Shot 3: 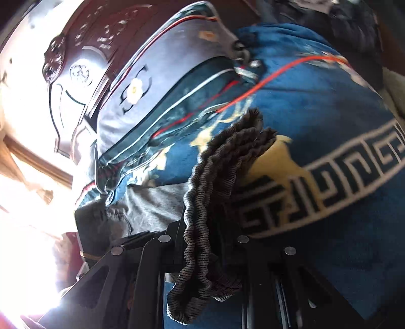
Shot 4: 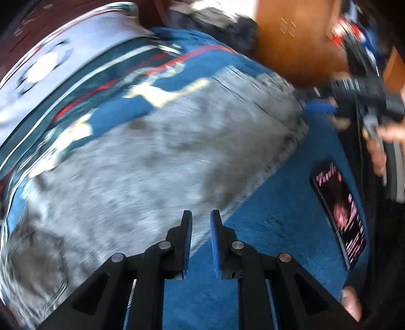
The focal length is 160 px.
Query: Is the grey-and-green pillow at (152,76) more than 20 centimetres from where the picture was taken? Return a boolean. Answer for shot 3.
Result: True
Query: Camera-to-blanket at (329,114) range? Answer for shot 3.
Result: 13.8 centimetres.
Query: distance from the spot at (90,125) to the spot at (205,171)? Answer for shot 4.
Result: 22.1 centimetres.
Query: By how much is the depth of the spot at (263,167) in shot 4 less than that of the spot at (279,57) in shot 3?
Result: 2.9 centimetres.
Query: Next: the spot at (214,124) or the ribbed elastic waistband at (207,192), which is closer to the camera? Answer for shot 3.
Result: The ribbed elastic waistband at (207,192).
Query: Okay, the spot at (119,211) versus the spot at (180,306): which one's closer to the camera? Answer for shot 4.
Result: The spot at (180,306).
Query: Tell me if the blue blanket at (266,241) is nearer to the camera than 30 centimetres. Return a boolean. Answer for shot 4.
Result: True
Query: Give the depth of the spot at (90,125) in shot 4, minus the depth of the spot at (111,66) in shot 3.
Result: -28.5 centimetres.
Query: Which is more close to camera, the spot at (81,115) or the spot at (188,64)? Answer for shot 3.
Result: The spot at (188,64).
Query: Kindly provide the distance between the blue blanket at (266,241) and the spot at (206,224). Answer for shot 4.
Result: 7.0 centimetres.
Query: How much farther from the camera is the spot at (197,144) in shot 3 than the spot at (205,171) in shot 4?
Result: 11.1 centimetres.
